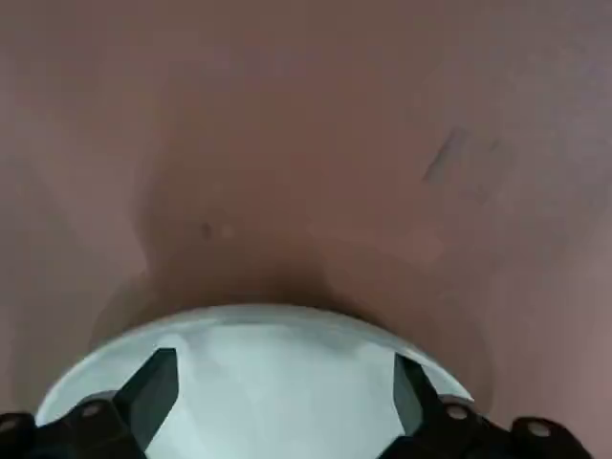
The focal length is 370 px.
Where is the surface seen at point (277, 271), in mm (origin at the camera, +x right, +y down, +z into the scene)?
(-12, 14, 143)

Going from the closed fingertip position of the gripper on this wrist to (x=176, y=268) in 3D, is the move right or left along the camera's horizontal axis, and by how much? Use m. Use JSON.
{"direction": "left", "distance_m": 0.043}

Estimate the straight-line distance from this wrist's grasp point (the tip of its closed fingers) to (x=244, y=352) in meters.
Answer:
0.018

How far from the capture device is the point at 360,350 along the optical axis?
0.151m

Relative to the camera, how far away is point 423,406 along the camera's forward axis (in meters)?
0.104

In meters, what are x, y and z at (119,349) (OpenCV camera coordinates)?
(-0.068, 0.041, 0.132)

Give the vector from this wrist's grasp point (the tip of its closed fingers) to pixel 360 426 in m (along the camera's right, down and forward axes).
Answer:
(0.033, 0.037, 0.013)

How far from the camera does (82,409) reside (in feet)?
0.314

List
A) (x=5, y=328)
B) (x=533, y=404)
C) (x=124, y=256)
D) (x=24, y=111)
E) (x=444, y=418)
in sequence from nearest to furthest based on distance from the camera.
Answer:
(x=444, y=418) → (x=24, y=111) → (x=124, y=256) → (x=5, y=328) → (x=533, y=404)

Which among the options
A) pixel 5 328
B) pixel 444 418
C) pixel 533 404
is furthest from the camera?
pixel 533 404

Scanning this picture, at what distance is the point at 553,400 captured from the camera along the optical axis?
180 millimetres

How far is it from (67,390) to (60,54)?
11.5cm

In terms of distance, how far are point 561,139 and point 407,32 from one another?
0.060 meters

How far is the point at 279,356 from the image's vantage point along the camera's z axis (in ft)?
0.505

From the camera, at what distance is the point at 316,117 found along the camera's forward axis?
4.49 inches

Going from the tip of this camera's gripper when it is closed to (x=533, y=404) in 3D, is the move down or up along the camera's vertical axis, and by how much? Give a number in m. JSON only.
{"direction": "down", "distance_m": 0.033}

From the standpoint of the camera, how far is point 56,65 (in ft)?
0.352

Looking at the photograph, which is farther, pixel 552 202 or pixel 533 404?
pixel 533 404

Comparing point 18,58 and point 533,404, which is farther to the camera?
point 533,404

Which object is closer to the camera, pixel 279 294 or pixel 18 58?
pixel 18 58

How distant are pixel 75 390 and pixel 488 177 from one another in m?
0.168

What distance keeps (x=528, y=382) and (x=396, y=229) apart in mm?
111

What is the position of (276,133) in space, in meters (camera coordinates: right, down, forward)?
(-0.010, -0.032, 0.117)

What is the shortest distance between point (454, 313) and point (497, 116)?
0.261 feet

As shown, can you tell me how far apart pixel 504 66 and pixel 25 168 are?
155 millimetres

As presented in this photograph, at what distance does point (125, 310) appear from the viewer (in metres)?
0.155

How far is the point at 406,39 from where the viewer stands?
0.103 metres
